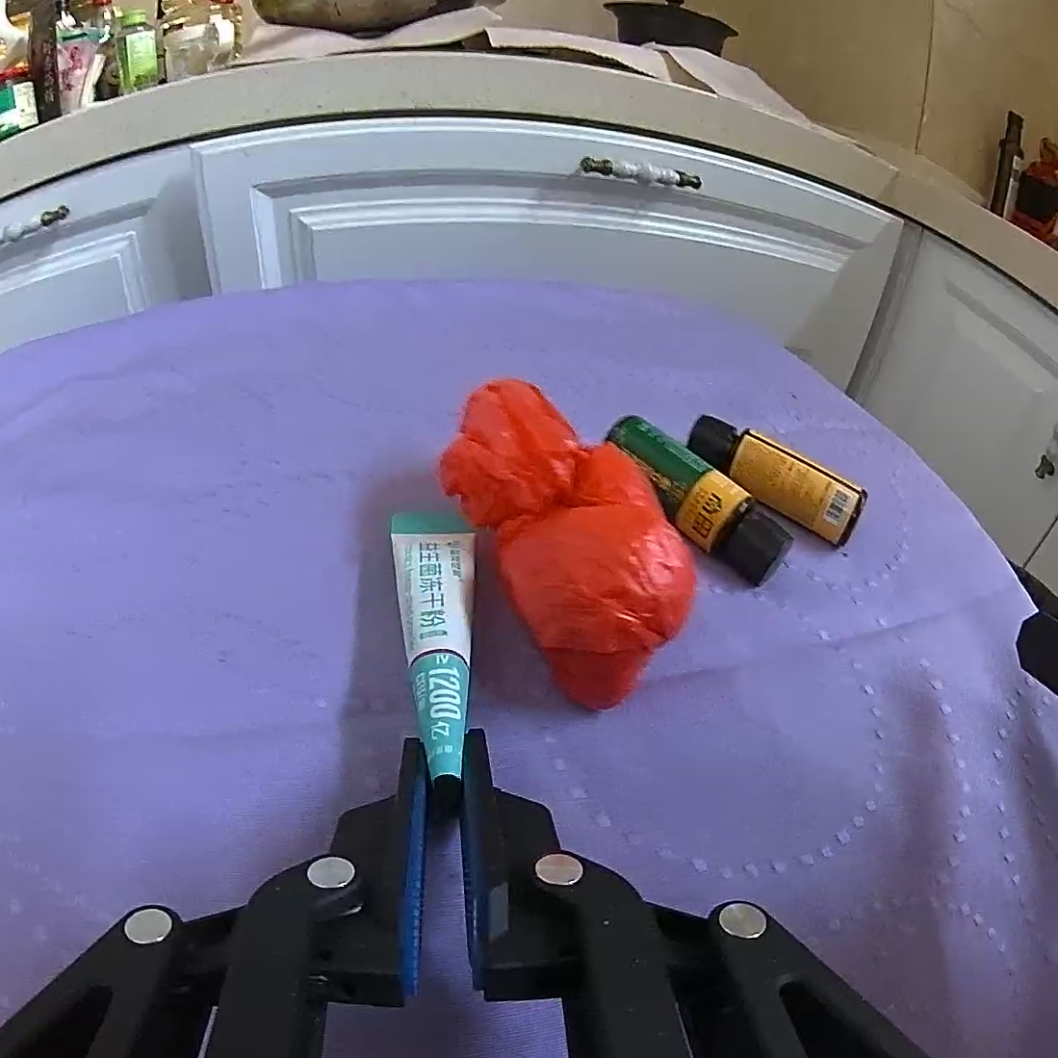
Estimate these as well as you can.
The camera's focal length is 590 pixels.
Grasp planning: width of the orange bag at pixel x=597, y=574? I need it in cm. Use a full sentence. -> The width of the orange bag at pixel x=597, y=574 is 4.2 cm.
